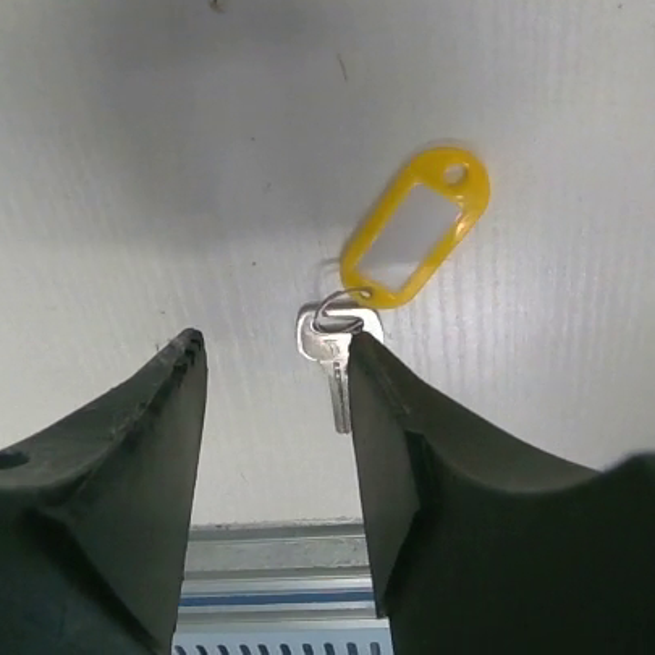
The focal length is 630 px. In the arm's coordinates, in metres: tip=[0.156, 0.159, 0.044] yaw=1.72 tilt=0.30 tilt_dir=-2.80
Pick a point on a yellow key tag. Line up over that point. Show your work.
Yellow key tag: at (434, 201)
Spot straight below the gripper: (285, 278)
Gap right in the picture ≈ 0.037 m
Gap up in the picture ≈ 0.025 m
Picture right, in the arm's axes = (cos(yaw), sin(yaw)) = (cos(1.72), sin(1.72)) = (-0.149, 0.989)
Picture up, in the arm's axes = (-sin(yaw), cos(yaw)) = (-0.989, -0.149)
Move = gap right · picture right + gap up · picture up = 0.037 · (-0.149, 0.989) + 0.025 · (-0.989, -0.149) = (-0.030, 0.033) m
Goal = tip + move = (0.156, 0.159) + (-0.030, 0.033) = (0.126, 0.192) m
Distance to move = √((-0.030)² + 0.033²) = 0.045 m
Lined up before the move (within 0.02 m)? 0.045 ≥ 0.02, so no
